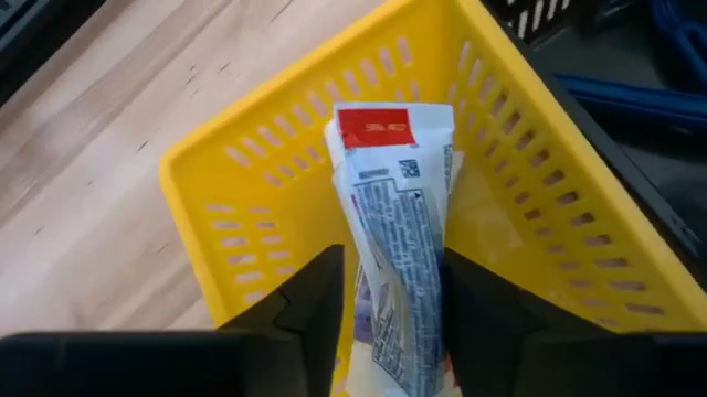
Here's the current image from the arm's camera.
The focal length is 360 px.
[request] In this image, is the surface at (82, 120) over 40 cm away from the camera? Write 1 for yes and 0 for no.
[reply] 0
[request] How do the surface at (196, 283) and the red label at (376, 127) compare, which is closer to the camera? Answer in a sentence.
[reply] Depth-wise, of the surface at (196, 283) and the red label at (376, 127), the nearer is the red label at (376, 127).
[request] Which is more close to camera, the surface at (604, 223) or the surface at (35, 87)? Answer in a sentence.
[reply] Weighing the surface at (604, 223) against the surface at (35, 87) for camera distance, the nearer is the surface at (604, 223).
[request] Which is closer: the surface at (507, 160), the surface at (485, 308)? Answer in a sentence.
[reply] Comparing the surface at (507, 160) with the surface at (485, 308), the nearer to the camera is the surface at (485, 308).
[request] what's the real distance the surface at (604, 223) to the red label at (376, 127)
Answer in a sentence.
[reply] In the real scene, the surface at (604, 223) and the red label at (376, 127) are separated by 6.6 cm, point to point.
